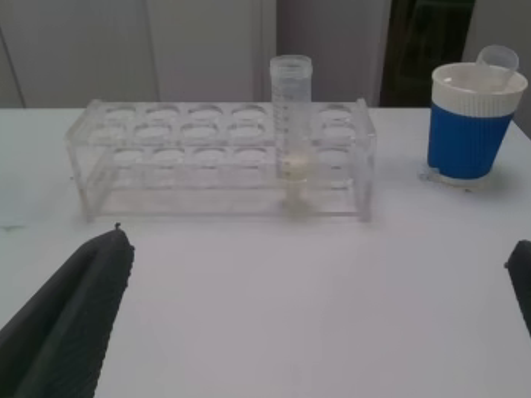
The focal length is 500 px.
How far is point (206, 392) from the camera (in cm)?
28.0
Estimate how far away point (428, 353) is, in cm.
30.1
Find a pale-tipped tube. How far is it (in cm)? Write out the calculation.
Location: (293, 124)
Edges: (291, 55), (291, 212)
Size in pixels = 212 - 55 = 157 px
Actual size: about 12.1 cm
Distance = focal length * actual size / size in pixels = 500 * 12.1 / 157 = 38.5 cm
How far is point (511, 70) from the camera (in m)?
0.42
